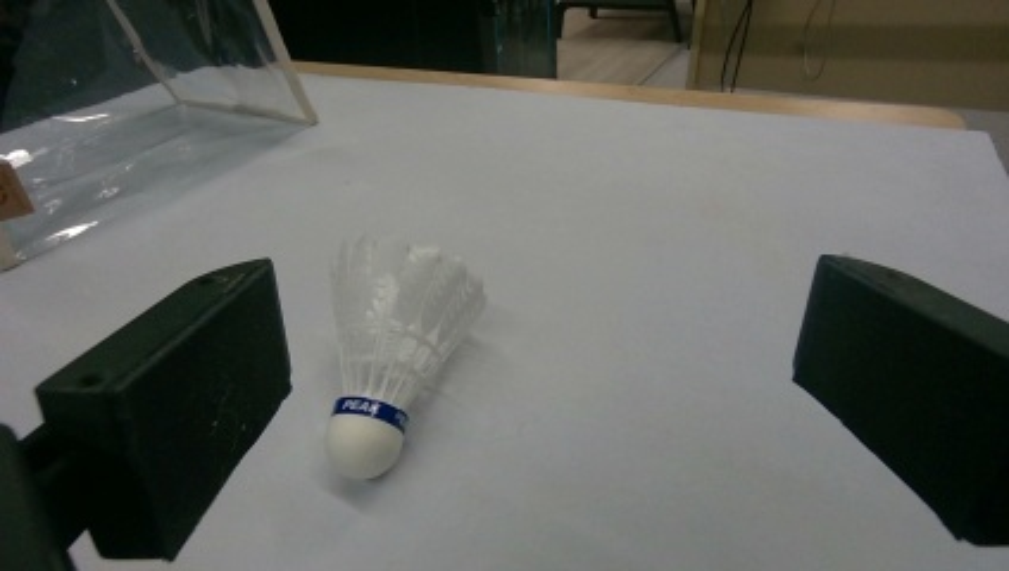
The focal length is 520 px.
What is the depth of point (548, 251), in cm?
27.8
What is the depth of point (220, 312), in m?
0.07
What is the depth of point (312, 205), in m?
0.34
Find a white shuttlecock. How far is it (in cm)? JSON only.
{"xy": [408, 293], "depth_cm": 18.7}
